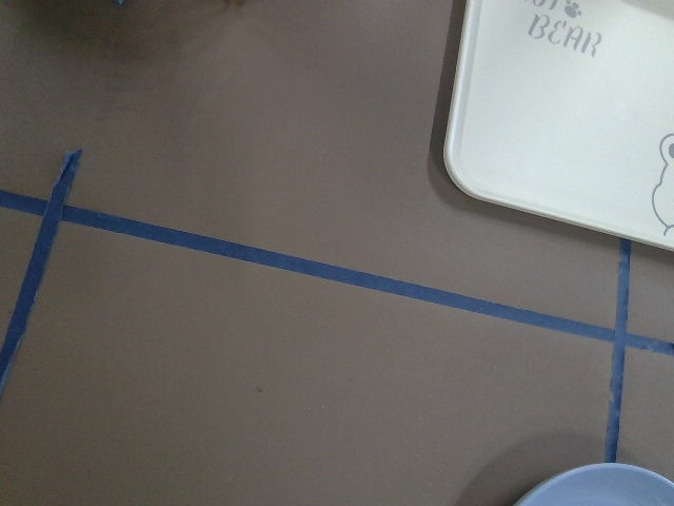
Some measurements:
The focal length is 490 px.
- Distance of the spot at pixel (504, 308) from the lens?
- ~13.7 inches
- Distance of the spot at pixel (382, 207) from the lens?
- ~13.4 inches
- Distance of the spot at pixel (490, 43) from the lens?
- ~14.8 inches
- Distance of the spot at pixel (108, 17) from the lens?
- ~12.8 inches
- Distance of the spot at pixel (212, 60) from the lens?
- ~13.2 inches
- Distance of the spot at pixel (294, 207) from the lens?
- ~13.0 inches
